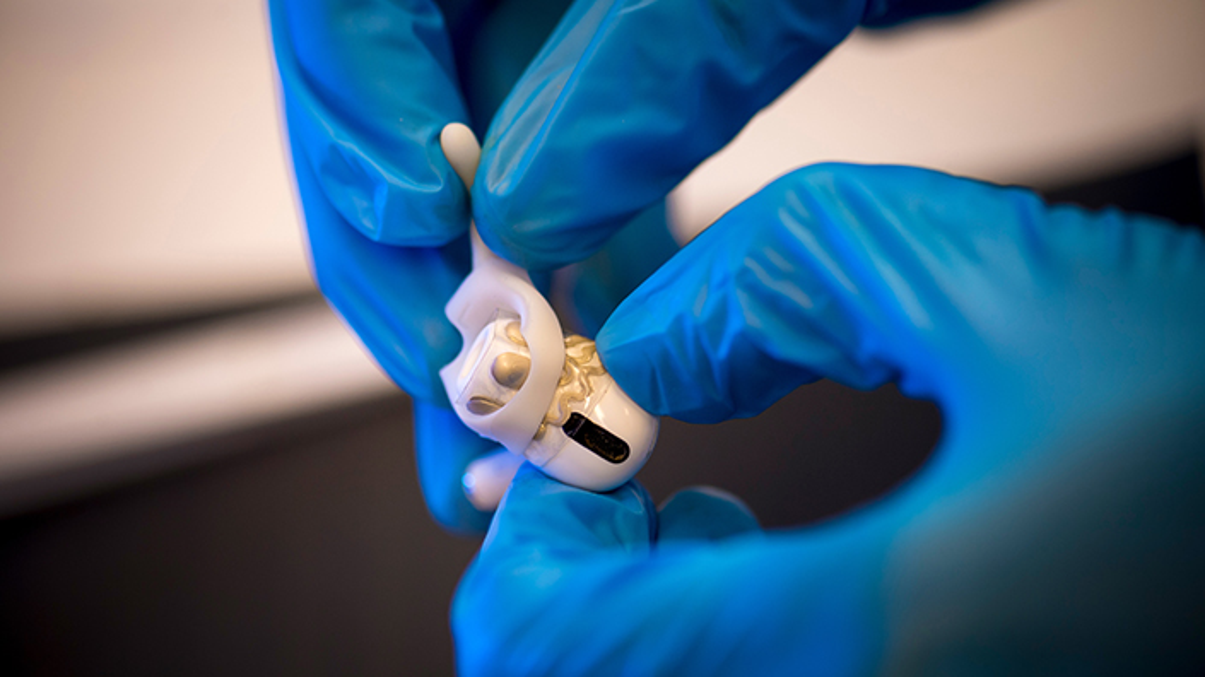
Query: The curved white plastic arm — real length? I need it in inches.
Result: 1.5in
